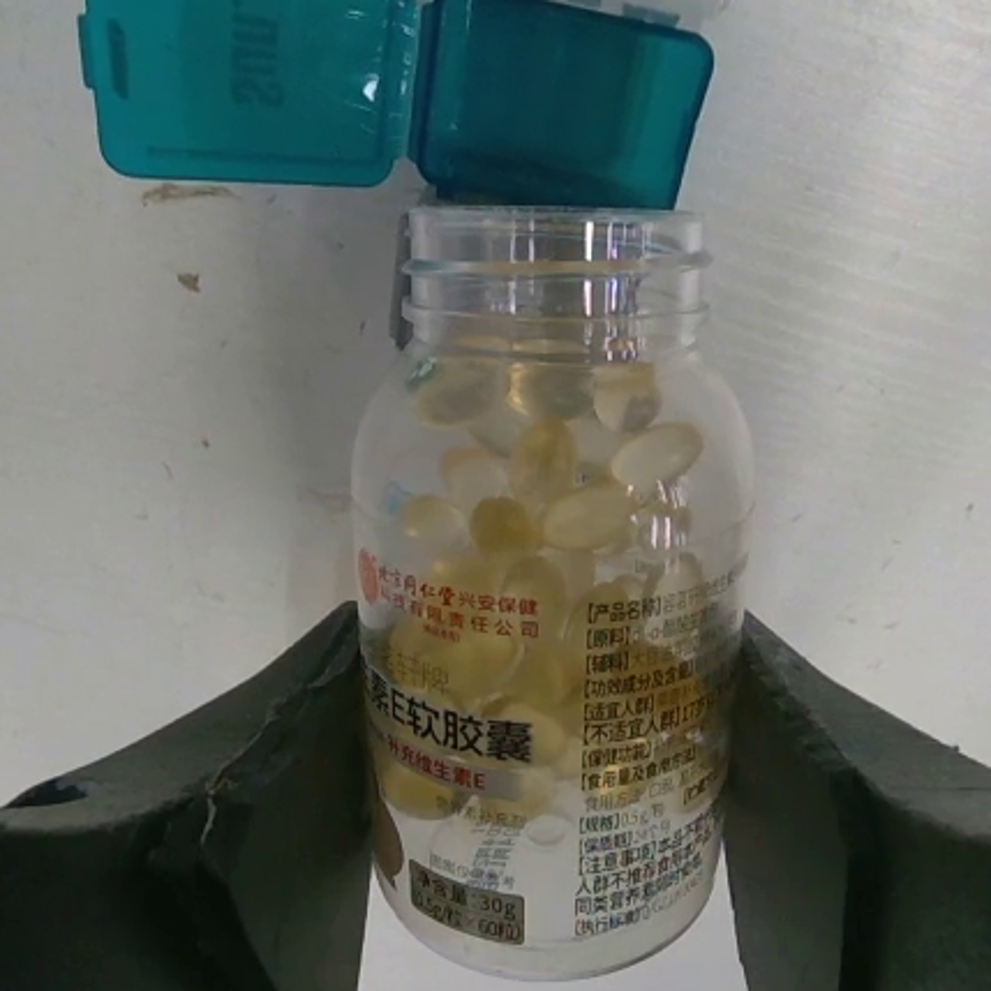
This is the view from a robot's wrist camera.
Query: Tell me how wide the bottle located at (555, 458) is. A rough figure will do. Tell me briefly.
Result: Around 46 millimetres, I'd say.
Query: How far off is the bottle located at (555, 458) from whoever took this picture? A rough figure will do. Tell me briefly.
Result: Looks like 94 millimetres.
